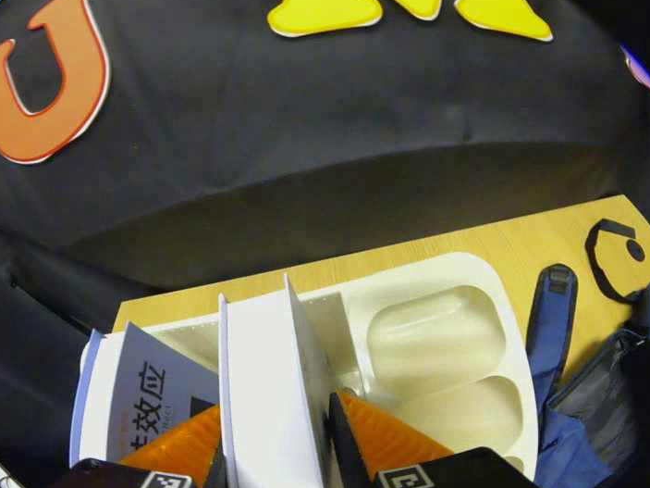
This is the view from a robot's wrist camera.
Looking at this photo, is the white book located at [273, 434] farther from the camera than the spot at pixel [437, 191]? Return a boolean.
False
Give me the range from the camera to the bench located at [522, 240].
0.394 metres.
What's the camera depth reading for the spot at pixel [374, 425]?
0.098 metres.
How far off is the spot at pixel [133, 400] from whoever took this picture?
0.098 metres.
